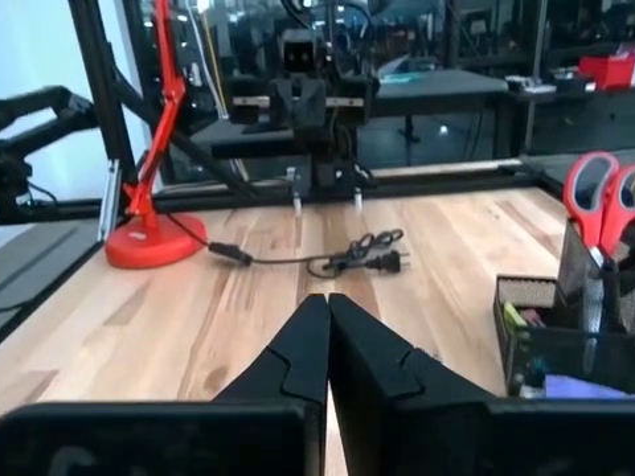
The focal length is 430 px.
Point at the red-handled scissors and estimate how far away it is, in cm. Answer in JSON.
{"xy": [603, 220], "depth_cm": 35.2}
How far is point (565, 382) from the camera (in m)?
0.311
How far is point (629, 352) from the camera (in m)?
0.303
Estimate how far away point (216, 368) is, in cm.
38.7
